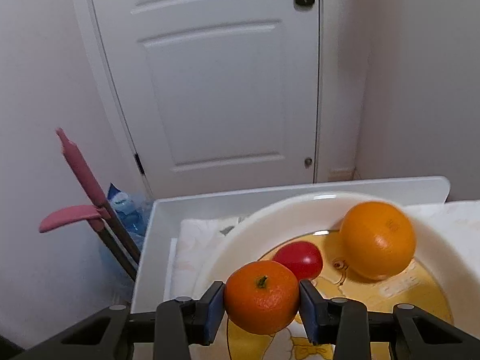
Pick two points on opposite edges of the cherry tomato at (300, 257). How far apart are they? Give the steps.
Real span ~ 3.1 cm
Endpoints: (284, 245), (320, 273)
Span in the image = sqrt((320 - 284)**2 + (273 - 245)**2) = 46 px
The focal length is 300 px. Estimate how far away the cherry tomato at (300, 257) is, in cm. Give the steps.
Distance from the camera = focal length * real span / span in the image = 300 * 3.1 / 46 = 20.2 cm
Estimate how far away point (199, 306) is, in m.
0.113
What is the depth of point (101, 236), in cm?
39.5
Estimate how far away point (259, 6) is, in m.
0.798
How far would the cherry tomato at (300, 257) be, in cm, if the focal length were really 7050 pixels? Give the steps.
Distance from the camera = focal length * real span / span in the image = 7050 * 3.1 / 46 = 475.1 cm
